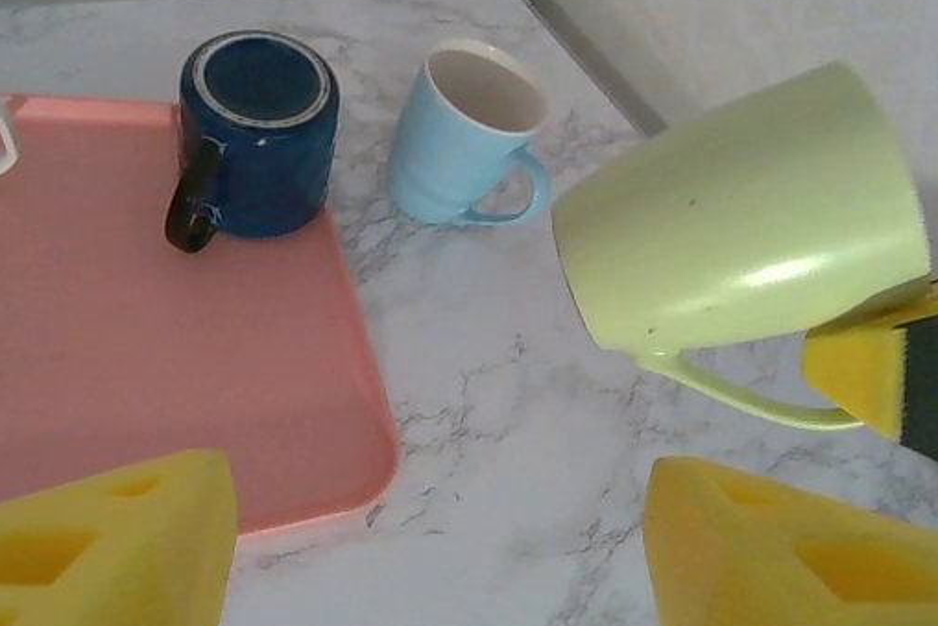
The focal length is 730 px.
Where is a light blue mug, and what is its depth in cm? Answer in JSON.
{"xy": [466, 132], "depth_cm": 41.6}
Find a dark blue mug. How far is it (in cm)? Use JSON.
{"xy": [257, 132], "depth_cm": 36.2}
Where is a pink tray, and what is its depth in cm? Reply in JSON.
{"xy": [71, 383], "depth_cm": 34.3}
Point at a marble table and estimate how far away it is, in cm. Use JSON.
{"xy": [493, 438], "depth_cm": 41.9}
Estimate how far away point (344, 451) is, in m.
0.376
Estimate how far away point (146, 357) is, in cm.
36.4
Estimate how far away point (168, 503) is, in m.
0.076
